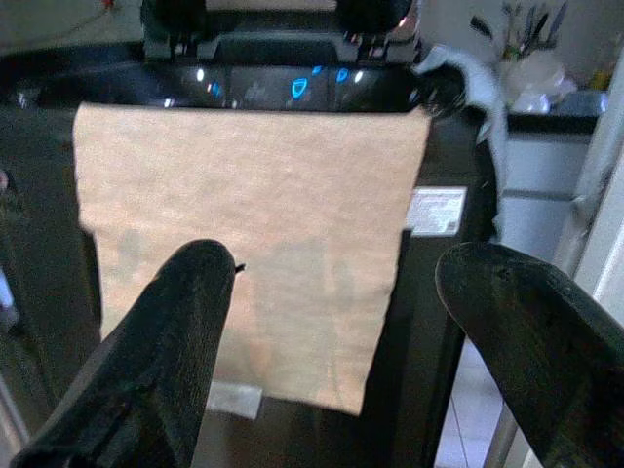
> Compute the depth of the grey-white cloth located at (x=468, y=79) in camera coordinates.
31.6 cm
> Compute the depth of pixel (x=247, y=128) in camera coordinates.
30.5 cm
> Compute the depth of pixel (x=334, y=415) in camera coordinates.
43.4 cm
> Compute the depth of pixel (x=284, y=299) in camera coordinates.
34.9 cm
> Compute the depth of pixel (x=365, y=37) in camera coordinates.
60.2 cm
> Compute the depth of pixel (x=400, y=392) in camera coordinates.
42.2 cm
